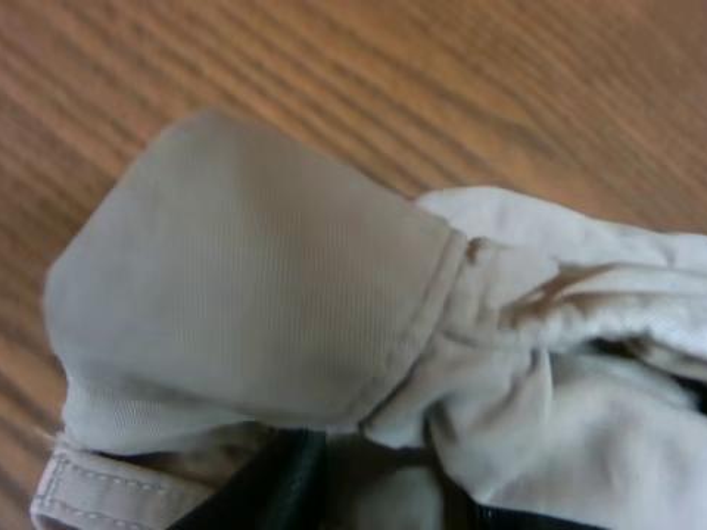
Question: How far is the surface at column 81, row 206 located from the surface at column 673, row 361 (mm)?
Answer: ~144 mm

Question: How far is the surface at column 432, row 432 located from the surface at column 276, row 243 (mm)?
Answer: ~51 mm

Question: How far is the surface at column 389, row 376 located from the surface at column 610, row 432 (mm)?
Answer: ~51 mm

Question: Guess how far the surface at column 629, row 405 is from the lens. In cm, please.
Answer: ~10.2 cm

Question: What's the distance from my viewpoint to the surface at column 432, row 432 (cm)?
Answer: ~9.7 cm

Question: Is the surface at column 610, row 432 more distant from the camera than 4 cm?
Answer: yep

